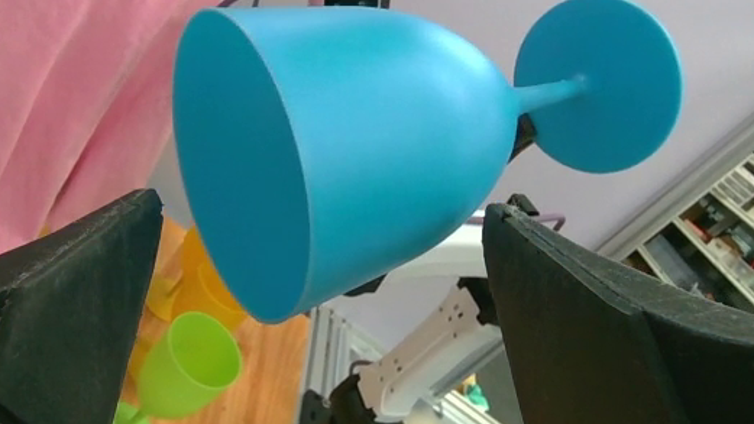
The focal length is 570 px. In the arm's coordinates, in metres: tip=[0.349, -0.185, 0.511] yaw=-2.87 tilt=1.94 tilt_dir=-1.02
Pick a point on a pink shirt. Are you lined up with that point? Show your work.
Pink shirt: at (10, 57)
Spot straight below the gripper: (317, 205)
Offset right in the image ≈ -0.175 m
Offset up in the image ≈ 0.305 m
Image right, in the arm's axes = (cos(yaw), sin(yaw)) = (cos(-2.87), sin(-2.87)) = (-0.963, -0.268)
Image up, in the arm's axes = (-sin(yaw), cos(yaw)) = (0.268, -0.963)
Move = offset right × image right + offset up × image up = -0.175 × (-0.963, -0.268) + 0.305 × (0.268, -0.963) = (0.250, -0.247) m
New position = tip + move = (0.349, -0.185) + (0.250, -0.247) = (0.599, -0.432) m
Distance to move = √(0.250² + (-0.247)²) = 0.351 m
Lined up (within 0.02 m)? 0.351 ≥ 0.02, so no
